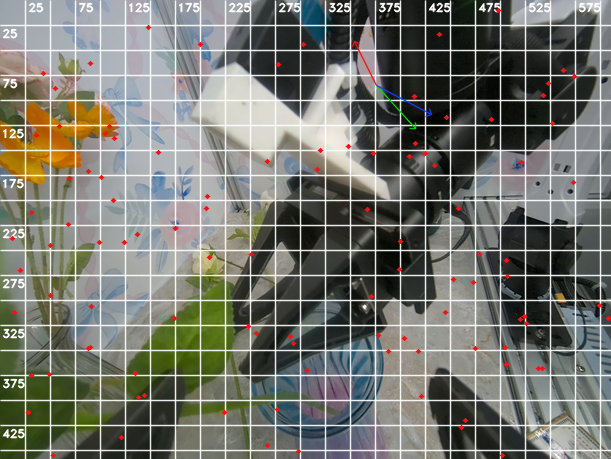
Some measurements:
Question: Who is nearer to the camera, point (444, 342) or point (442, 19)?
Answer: point (442, 19)

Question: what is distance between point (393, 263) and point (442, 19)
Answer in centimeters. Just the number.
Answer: 10

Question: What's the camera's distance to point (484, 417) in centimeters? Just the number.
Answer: 7

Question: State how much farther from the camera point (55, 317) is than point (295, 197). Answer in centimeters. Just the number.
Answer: 14

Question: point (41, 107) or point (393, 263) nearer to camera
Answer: point (393, 263)

